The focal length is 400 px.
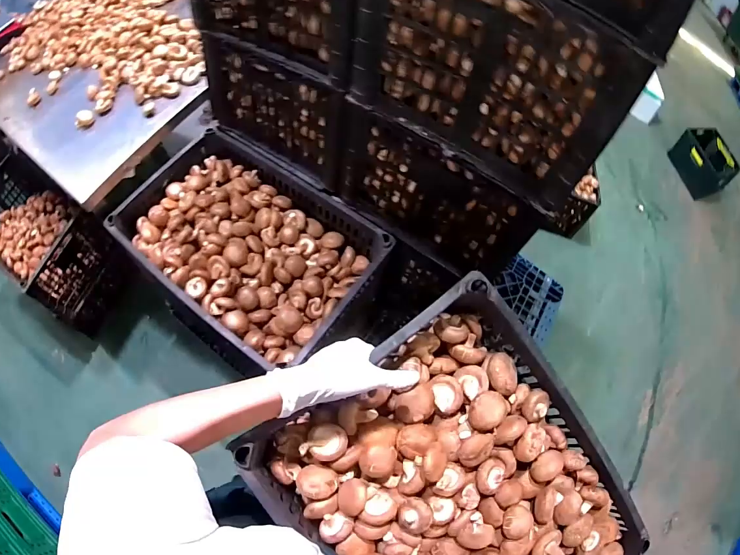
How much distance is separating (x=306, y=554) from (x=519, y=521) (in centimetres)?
32.2

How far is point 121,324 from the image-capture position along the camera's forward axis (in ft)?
4.219

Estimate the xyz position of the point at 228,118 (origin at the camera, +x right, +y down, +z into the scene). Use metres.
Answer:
(-0.327, -0.377, 0.855)

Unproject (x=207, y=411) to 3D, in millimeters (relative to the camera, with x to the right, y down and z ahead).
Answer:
(-146, 128, 338)

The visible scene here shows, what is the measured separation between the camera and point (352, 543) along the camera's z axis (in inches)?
17.23

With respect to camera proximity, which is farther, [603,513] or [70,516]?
[603,513]

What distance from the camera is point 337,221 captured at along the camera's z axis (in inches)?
34.96

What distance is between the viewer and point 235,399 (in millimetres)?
352

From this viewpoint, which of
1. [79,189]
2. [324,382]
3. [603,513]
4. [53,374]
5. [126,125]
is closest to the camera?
[324,382]

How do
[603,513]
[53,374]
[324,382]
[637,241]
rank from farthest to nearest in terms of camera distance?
1. [637,241]
2. [53,374]
3. [603,513]
4. [324,382]

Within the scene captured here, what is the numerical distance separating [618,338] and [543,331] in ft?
1.587

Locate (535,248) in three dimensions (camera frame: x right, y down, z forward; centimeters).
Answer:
(75.8, -11.9, 171.0)

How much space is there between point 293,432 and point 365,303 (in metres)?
0.654

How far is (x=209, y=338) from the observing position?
4.013 feet

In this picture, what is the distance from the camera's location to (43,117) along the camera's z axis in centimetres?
77.1

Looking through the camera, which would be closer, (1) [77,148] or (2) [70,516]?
(2) [70,516]

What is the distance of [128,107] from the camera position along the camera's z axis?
0.798m

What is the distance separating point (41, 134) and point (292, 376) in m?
0.991

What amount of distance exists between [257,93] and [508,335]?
0.657 m

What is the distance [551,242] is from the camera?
1.708 meters

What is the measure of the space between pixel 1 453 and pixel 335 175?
1.660 metres

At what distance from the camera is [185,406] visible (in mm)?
339

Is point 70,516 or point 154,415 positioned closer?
point 70,516
